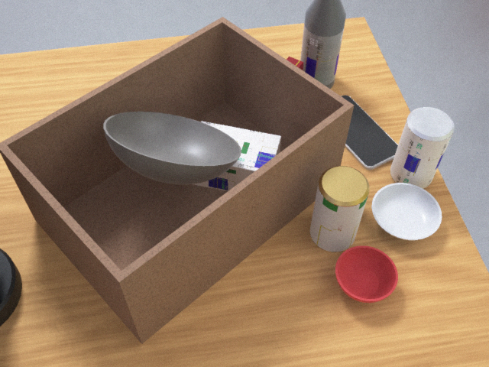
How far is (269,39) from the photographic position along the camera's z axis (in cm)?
109.5

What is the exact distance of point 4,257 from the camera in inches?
29.91

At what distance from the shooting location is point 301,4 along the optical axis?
238.7 cm

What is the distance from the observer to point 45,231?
81.9 centimetres

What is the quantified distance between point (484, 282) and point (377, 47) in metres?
0.504

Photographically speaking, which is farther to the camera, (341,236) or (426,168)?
(426,168)

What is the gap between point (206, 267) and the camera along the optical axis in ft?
2.373

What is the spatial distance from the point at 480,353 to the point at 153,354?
0.416 meters

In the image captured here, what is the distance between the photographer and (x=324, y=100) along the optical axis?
774 millimetres

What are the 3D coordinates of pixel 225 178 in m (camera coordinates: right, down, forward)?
(-0.029, -0.007, 0.842)

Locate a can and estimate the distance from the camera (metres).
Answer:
(338, 208), 0.718 metres

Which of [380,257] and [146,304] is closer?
[146,304]

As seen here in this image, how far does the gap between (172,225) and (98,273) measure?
0.617 feet

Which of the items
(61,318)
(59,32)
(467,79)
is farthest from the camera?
(59,32)

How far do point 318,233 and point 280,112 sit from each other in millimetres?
205

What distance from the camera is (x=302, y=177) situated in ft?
2.529

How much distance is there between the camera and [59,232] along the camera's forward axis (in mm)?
715

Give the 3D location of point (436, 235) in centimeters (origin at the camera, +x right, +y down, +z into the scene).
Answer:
(28.1, 7.6, 82.6)
